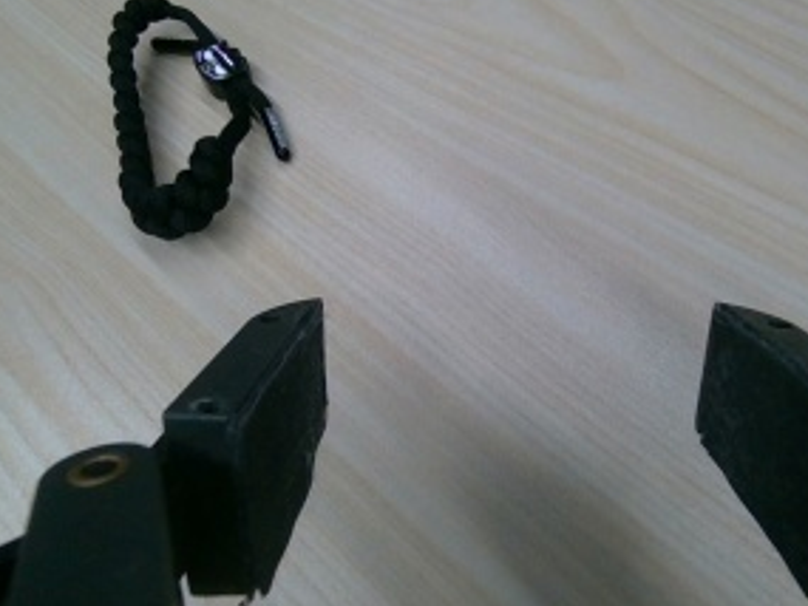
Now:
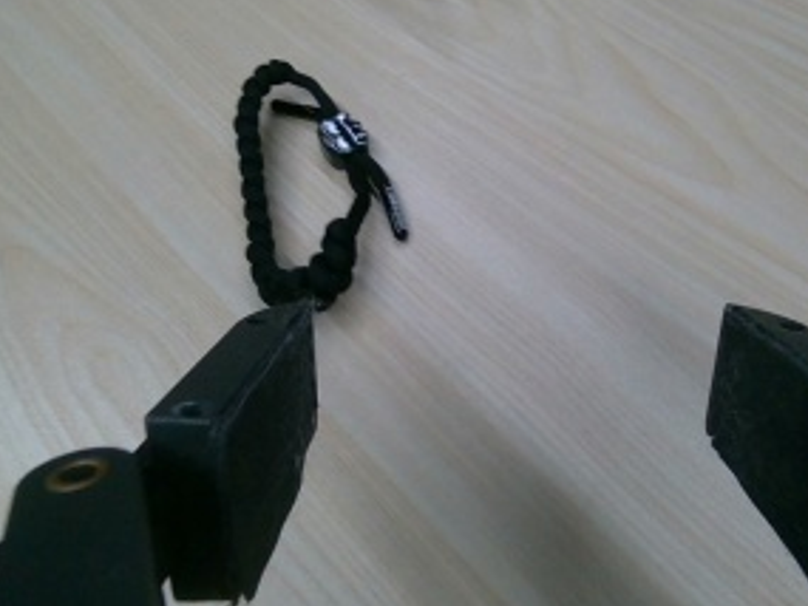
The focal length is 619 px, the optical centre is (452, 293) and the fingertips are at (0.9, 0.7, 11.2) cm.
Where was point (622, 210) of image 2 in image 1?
[511, 112]
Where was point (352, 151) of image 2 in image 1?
[230, 77]
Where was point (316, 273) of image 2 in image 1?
[185, 190]
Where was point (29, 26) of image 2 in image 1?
out of view
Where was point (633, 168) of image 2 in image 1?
[522, 71]
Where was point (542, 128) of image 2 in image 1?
[429, 41]
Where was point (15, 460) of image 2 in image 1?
out of view
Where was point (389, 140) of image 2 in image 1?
[272, 66]
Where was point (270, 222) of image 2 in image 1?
[150, 154]
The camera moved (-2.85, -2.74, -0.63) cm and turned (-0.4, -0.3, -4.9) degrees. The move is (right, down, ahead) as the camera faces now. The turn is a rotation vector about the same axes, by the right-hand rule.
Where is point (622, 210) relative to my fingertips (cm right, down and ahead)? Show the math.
In image 1: (511, 112)
Lens distortion: small
With the camera's turn undone = (511, 112) rotated by (0.4, 0.3, 4.9) degrees = (530, 113)
Parallax in y = 113 − 210 = -97 px
Pixels from centre = 113 − 293 = -180 px
Depth = (focal length × move down − pixels from centre × move ahead) / parallax = (619 × (-2.74) − (-180) × (-0.63)) / (-97) = (-1696.06 − 113.4) / (-97) = -1809.46 / (-97) = 18.7 cm
Right of the camera = (x − centre x) × depth / focal length = (622 − 452) × 18.7 / 619 = 5.1 cm
Down from the camera = (y − centre y) × depth / focal length = (210 − 293) × 18.7 / 619 = -2.5 cm
From the fingertips = (right, down, depth) − fingertips = (5.1, -2.5, 18.7) − (0.9, 0.7, 11.2) = (4.2, -3.2, 7.5) cm
Between the fingers? no
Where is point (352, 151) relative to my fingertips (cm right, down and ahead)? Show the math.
In image 1: (230, 77)
Lens distortion: small
With the camera's turn undone = (230, 77) rotated by (0.4, 0.3, 4.9) degrees = (253, 54)
Parallax in x = 253 − 352 = -99 px
Pixels from centre = 253 − 452 = -199 px
Depth = (focal length × move right − pixels from centre × move ahead) / parallax = (619 × (-2.85) − (-199) × (-0.63)) / (-99) = (-1764.15 − 125.37) / (-99) = -1889.52 / (-99) = 19.1 cm
Right of the camera = (x − centre x) × depth / focal length = (352 − 452) × 19.1 / 619 = -3.1 cm
Down from the camera = (y − centre y) × depth / focal length = (151 − 293) × 19.1 / 619 = -4.4 cm
From the fingertips = (right, down, depth) − fingertips = (-3.1, -4.4, 19.1) − (0.9, 0.7, 11.2) = (-4.0, -5.1, 7.9) cm
Between the fingers? no
